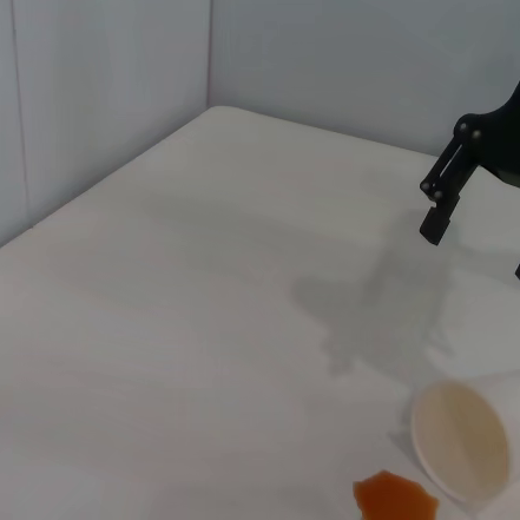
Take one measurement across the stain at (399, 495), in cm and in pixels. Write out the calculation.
True size ≈ 4.5 cm
Edge pixels: (354, 495), (429, 495)
Size in pixels = 429 - 354 = 75 px
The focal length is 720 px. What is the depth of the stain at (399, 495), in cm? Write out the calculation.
Depth = focal length · true size / size in pixels = 720 · 4.5 / 75 = 43.2 cm
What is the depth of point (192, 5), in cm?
81.9
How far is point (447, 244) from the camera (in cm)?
70.0
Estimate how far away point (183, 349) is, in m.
0.51
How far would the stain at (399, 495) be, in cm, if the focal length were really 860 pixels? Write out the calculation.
Depth = focal length · true size / size in pixels = 860 · 4.5 / 75 = 51.6 cm
